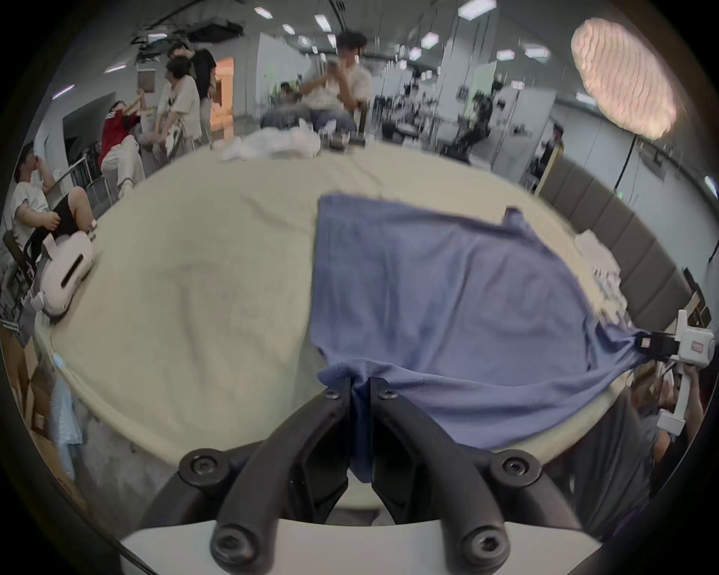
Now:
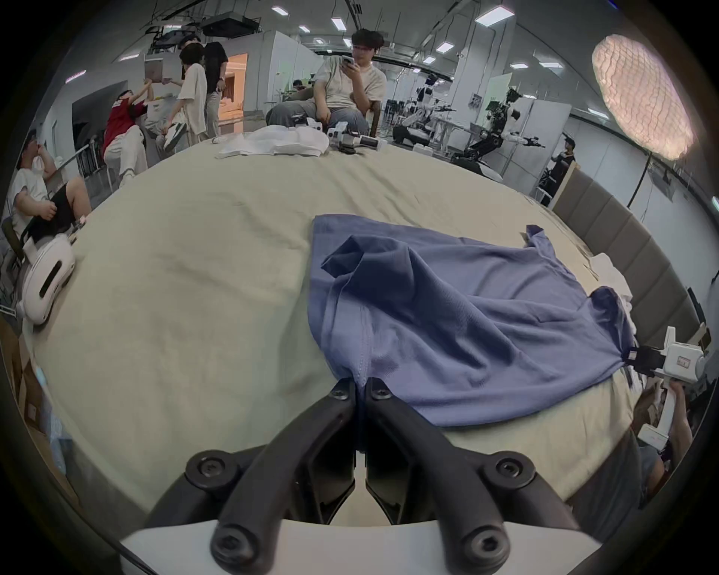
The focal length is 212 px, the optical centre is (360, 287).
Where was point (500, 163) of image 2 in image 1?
[490, 153]
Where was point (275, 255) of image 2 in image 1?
[280, 233]
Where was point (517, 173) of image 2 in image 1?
[506, 161]
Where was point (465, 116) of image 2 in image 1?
[453, 109]
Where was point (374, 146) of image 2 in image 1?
[362, 144]
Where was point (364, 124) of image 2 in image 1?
[351, 124]
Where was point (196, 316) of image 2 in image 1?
[221, 278]
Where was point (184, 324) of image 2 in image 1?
[212, 284]
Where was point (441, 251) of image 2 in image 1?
[413, 225]
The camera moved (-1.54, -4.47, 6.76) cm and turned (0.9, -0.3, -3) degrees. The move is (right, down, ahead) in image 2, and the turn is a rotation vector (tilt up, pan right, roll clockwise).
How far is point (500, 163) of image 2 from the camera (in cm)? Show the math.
Same point in image 1: (490, 153)
Lens distortion: too large to triangulate
Estimated depth ~ 273.7 cm
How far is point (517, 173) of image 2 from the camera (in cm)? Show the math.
Same point in image 1: (506, 161)
Lens distortion: too large to triangulate
Estimated depth ~ 232.2 cm
